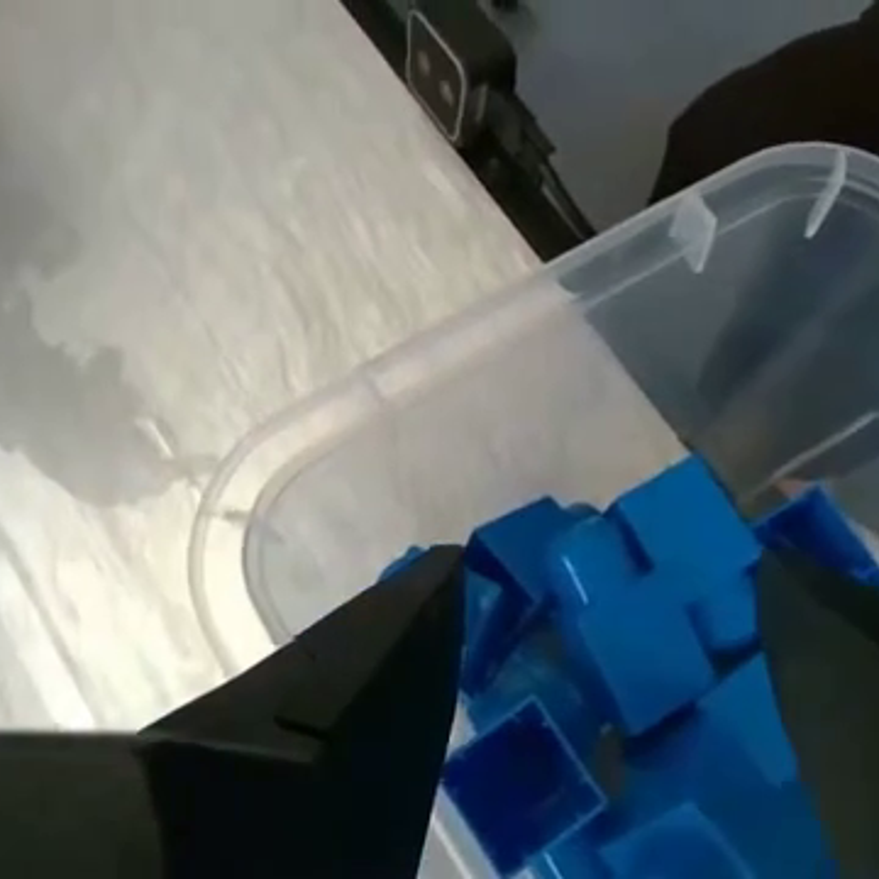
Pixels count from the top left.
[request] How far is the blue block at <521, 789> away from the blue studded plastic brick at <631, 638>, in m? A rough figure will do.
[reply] 0.05m.
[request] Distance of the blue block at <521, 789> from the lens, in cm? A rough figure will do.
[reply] 19cm.
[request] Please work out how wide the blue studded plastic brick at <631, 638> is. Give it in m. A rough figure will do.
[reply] 0.03m.
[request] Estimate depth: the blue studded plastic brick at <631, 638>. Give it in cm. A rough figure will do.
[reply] 23cm.
